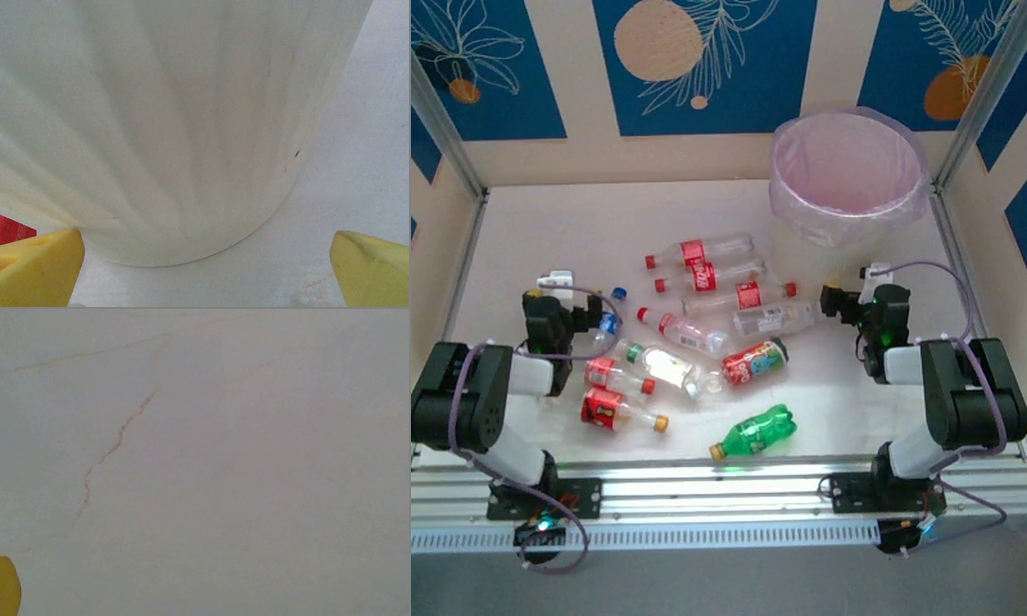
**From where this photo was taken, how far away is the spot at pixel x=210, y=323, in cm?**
29.2

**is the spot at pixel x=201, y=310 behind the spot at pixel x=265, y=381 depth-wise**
yes

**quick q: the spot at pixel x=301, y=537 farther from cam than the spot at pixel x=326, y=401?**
no

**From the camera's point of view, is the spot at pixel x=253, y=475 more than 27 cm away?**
no

